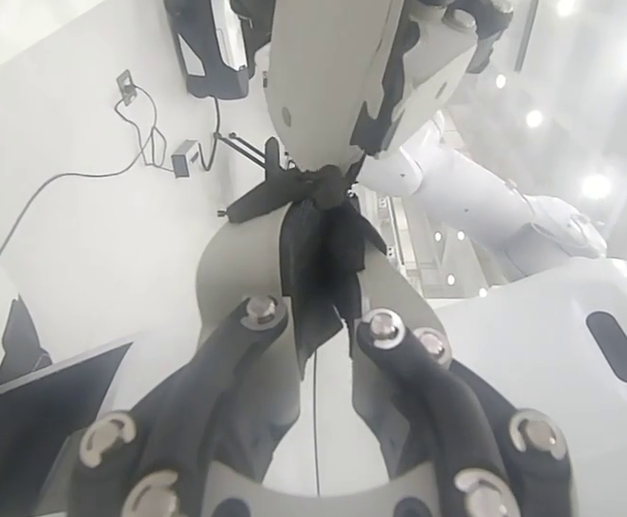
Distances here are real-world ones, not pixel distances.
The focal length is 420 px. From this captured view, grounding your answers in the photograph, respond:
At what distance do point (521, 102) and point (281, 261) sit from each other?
8.02m

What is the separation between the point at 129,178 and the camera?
180.7 cm

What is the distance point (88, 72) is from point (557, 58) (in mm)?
6824

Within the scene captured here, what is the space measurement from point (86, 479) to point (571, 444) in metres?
0.37

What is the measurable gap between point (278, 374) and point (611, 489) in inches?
13.97

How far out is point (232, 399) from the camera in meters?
0.08

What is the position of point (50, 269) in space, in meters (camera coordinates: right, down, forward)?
(-0.805, 0.022, 1.363)

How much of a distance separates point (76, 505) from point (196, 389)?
0.02m

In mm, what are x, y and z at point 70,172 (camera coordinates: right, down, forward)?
(-804, -299, 1435)

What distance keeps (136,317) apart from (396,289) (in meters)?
1.98

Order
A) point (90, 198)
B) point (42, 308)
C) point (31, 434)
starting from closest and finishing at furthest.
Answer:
point (31, 434)
point (42, 308)
point (90, 198)

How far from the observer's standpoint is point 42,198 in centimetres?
131.9

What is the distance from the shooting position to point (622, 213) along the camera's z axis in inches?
216.78

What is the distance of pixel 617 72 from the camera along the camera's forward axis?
5.22m

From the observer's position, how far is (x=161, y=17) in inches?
81.52

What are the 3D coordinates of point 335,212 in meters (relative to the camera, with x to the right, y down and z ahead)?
(0.007, -0.015, 0.125)

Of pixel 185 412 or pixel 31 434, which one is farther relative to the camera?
pixel 31 434

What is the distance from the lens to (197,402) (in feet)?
0.27

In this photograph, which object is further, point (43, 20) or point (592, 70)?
point (592, 70)

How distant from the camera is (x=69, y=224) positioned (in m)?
1.45

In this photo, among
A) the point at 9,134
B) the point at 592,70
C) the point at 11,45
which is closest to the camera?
the point at 11,45

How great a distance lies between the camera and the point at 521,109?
679.0cm

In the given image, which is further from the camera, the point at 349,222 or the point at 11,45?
the point at 11,45
